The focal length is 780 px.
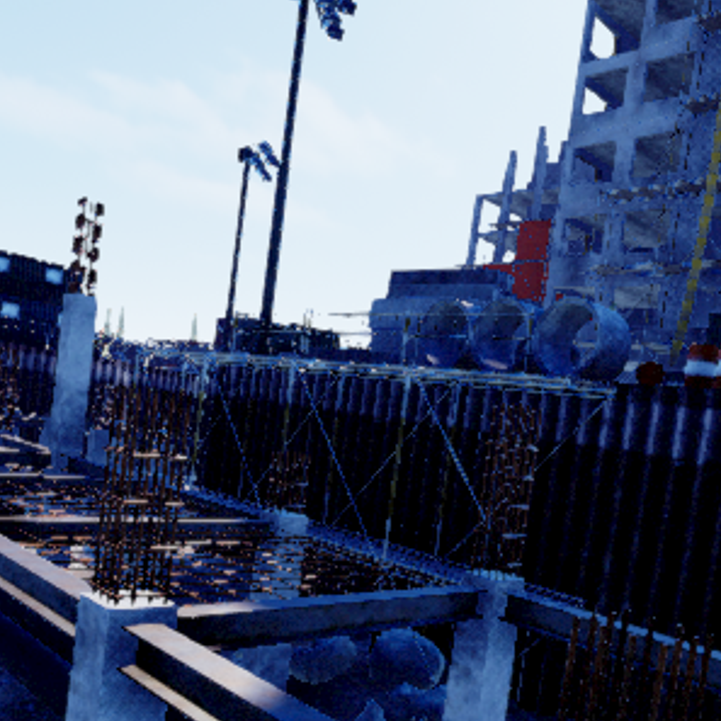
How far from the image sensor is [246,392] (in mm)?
23536

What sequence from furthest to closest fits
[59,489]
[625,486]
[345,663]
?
[59,489], [345,663], [625,486]

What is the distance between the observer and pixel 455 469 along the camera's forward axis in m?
16.8

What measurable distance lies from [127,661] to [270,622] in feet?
5.27

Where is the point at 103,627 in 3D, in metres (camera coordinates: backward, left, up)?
(-6.68, 2.11, -2.28)

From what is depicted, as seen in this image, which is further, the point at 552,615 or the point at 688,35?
the point at 688,35

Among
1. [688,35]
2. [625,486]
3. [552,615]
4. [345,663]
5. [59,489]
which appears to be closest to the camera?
[552,615]

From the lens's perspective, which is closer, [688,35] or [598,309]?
[598,309]

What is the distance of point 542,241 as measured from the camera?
245 ft

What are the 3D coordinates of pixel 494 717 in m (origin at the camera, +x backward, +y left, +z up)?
(-9.81, -1.81, -4.86)

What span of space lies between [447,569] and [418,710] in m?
3.07

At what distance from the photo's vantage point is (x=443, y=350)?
19260 millimetres

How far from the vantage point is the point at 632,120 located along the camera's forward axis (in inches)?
1690

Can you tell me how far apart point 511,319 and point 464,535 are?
5.11 meters

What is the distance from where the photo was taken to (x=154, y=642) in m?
6.34

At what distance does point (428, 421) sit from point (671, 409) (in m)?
6.07

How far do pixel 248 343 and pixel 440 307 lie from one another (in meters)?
24.9

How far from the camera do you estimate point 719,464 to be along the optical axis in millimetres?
12160

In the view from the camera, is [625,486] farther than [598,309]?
No

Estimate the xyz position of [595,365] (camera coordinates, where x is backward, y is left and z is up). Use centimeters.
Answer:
(-1510, -474, -13)

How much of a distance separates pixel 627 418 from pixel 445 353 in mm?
6434

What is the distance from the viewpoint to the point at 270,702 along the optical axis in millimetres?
5198

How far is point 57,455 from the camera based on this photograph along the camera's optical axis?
21425mm
